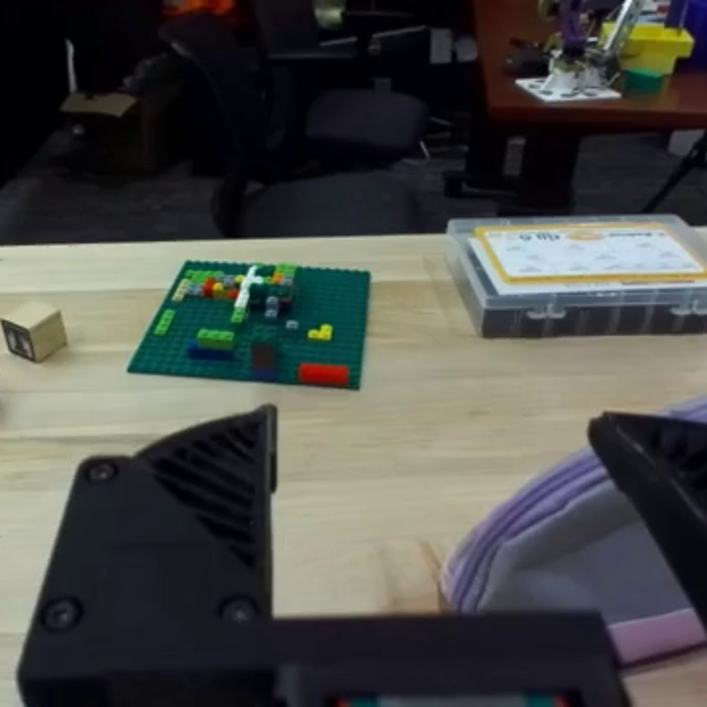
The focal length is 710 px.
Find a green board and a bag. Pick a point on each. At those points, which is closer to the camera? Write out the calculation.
Green board: at (332, 291), depth: about 57.4 cm
Bag: at (558, 552), depth: about 28.6 cm
Comparison: 28.6 < 57.4
Answer: bag
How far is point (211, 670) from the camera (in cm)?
9.4
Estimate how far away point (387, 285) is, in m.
0.59
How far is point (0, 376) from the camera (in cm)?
49.3
